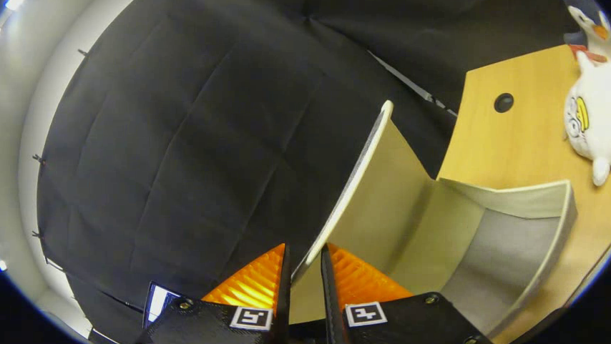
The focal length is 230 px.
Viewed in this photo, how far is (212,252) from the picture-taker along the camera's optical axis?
31.66 inches

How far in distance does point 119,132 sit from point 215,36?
603 millimetres

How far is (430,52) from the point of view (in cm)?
62.4

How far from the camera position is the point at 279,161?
0.85 m

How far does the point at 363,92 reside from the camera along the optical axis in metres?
0.87

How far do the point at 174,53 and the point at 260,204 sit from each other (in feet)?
2.59

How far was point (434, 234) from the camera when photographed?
24.5 centimetres

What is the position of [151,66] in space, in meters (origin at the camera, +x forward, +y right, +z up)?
(0.719, -0.642, 0.484)

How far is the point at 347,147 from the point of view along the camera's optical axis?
89.4cm

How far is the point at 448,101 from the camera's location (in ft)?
2.81

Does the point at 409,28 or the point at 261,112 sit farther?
the point at 261,112

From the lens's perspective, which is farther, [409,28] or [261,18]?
[261,18]

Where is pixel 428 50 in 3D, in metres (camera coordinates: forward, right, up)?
(0.616, 0.428, 0.464)

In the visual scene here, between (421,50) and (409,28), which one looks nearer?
(409,28)

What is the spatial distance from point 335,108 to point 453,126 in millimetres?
599

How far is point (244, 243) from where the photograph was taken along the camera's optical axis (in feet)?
2.72

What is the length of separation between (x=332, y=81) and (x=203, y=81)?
506 millimetres
